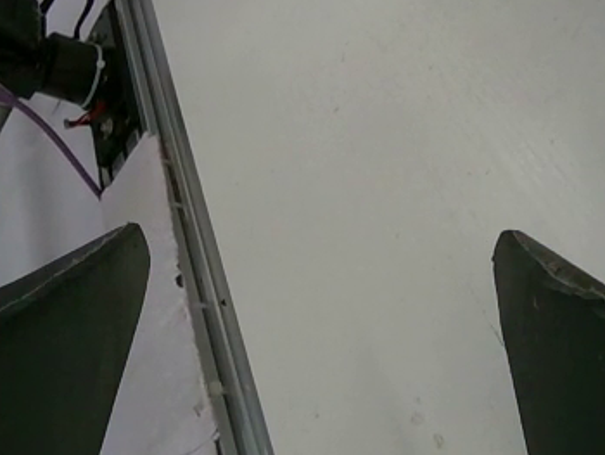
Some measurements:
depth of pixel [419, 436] 0.303 metres
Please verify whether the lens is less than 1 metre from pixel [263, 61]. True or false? True
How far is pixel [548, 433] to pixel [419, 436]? 0.198 metres
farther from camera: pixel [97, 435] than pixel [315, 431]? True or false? False
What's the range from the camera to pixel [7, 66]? 0.613 metres
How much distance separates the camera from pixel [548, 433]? 0.113 metres
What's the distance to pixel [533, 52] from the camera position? 0.288 metres
